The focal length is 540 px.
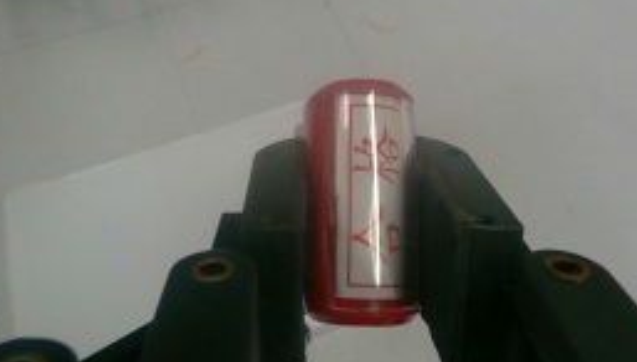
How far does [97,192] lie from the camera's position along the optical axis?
9.68 inches

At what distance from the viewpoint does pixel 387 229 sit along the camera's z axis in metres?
0.094

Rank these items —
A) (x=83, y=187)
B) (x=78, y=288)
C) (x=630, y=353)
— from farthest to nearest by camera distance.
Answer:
(x=83, y=187), (x=78, y=288), (x=630, y=353)

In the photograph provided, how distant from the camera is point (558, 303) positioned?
0.065 meters

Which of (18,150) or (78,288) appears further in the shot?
(18,150)

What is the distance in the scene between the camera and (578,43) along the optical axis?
0.950 feet

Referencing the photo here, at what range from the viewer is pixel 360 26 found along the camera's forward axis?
29.6 cm

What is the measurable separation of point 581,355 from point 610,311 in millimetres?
10

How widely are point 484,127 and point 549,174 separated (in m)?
0.037

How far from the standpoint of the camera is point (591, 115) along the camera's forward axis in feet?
0.878

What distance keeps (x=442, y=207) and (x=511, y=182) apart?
0.181m

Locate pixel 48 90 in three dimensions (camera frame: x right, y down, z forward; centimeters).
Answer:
(-14.0, -4.7, 27.4)

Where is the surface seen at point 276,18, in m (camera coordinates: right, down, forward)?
(-0.024, -0.092, 0.299)

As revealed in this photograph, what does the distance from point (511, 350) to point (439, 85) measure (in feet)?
0.709

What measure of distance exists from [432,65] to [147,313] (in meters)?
0.184

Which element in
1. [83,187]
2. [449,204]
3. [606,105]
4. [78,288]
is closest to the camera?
[449,204]

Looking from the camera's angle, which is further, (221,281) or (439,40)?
(439,40)

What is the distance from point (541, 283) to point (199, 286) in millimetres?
43

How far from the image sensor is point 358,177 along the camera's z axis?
9.6cm

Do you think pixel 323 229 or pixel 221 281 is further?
pixel 323 229

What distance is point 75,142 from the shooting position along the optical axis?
0.259m

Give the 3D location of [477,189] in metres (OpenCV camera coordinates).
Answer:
(0.025, 0.001, 0.085)

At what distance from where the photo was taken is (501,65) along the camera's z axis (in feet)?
0.927
